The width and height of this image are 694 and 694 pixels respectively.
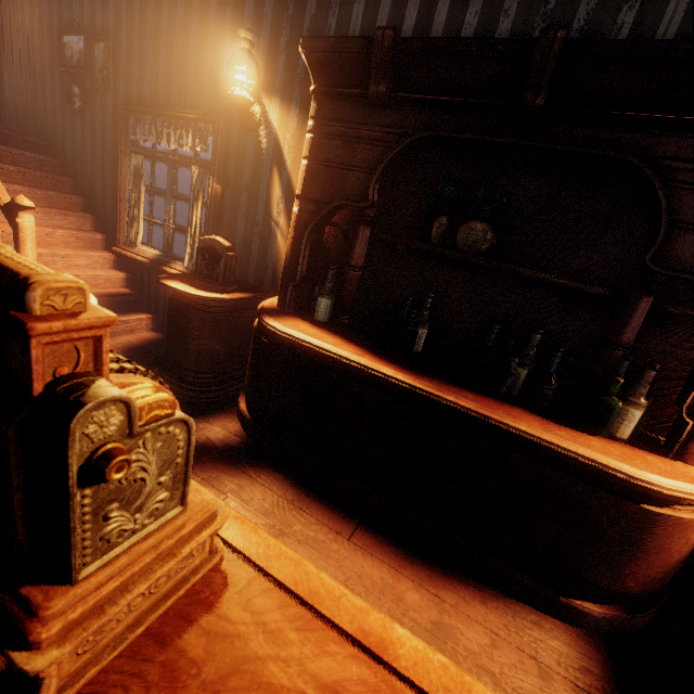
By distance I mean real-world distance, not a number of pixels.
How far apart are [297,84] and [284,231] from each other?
3.98 ft

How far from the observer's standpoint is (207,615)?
2.28ft

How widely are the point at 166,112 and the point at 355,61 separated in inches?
94.8

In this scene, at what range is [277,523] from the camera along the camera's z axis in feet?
6.93

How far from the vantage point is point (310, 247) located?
283 centimetres

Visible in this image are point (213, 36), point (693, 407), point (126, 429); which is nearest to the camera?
point (126, 429)

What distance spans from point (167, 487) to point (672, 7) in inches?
129

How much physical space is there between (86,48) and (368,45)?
4.00m

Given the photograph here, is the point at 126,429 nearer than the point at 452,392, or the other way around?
the point at 126,429

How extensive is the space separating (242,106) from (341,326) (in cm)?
214

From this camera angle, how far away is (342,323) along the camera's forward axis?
9.28ft

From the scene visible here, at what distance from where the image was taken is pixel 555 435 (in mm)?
1888

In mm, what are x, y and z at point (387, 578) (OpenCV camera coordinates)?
(227, 1295, 1940)

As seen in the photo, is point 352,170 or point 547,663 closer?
point 547,663

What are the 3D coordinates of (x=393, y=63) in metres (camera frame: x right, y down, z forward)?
(0.29, -1.77, 2.16)

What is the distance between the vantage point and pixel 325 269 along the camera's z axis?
10.2 ft

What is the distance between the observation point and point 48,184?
14.5ft

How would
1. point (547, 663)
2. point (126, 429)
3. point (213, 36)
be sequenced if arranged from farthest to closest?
point (213, 36) > point (547, 663) > point (126, 429)

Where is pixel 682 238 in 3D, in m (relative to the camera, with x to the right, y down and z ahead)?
(1.71, -0.56, 1.77)

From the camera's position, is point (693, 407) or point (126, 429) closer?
point (126, 429)

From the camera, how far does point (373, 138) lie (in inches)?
93.6

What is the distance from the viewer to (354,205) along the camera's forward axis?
8.21 ft

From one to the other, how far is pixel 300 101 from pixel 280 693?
3634mm
